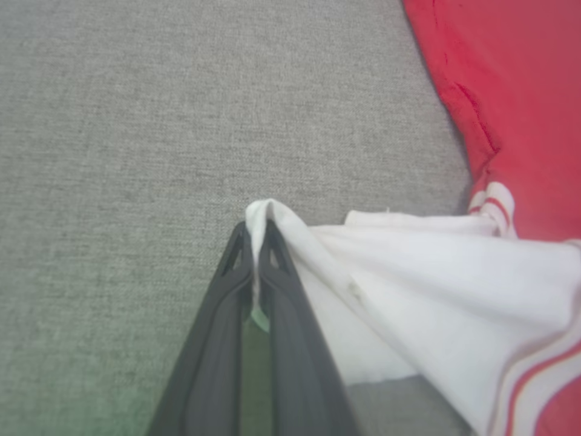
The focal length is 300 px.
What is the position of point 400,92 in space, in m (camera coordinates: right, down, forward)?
(0.056, -0.065, 0.153)

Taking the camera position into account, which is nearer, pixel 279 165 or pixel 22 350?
pixel 22 350

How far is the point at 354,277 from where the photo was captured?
104 millimetres

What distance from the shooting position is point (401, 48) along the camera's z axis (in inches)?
6.70

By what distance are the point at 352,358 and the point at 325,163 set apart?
0.075m

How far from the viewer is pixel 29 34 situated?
13.2 centimetres

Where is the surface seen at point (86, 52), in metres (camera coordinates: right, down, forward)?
(-0.099, -0.080, 0.131)

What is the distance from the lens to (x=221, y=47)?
14.6 cm

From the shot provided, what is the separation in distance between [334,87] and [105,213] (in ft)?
0.388

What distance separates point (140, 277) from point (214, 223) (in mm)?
31

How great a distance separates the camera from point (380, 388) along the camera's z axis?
3.97 inches

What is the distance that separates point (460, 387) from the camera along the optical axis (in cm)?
10.0

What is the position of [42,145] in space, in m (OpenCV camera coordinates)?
(-0.099, -0.029, 0.108)

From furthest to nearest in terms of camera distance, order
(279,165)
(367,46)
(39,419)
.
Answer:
(367,46), (279,165), (39,419)

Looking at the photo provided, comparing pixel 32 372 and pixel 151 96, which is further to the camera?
pixel 151 96

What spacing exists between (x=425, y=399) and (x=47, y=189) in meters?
0.154

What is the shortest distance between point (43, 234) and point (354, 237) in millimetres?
110

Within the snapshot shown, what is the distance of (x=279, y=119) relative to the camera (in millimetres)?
132

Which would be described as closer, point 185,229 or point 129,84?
point 185,229

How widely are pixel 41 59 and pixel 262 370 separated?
0.552 ft

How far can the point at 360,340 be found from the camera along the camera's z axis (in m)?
0.100

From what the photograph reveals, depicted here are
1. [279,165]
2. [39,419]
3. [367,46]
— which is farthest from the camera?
[367,46]

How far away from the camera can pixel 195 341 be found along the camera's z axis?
0.060 meters
